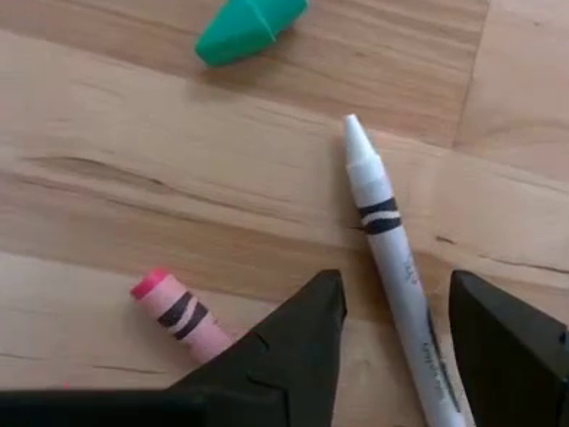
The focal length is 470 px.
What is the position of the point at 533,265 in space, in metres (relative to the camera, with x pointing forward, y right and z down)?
(0.106, 0.060, 0.013)

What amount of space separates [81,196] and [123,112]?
1.9 cm

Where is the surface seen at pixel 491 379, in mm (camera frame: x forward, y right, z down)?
(77, 36, 29)

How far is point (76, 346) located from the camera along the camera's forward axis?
103 mm

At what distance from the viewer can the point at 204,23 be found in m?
0.097

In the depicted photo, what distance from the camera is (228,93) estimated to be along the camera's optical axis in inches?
3.89

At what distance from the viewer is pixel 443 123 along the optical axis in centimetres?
10.1

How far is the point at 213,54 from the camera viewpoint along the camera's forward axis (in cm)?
9.5

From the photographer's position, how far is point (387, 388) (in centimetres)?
10.7

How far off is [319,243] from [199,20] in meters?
0.052

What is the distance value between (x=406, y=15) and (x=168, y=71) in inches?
2.02

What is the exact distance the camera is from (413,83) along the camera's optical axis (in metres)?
0.100

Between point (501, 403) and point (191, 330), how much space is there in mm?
62

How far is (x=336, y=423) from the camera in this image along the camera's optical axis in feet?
0.353

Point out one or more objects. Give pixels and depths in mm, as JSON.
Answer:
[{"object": "pale wooden tabletop", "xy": [57, 138], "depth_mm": 98}, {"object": "pink crayon", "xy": [181, 316], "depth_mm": 100}, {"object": "white paper-wrapped crayon", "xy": [393, 285], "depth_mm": 101}]
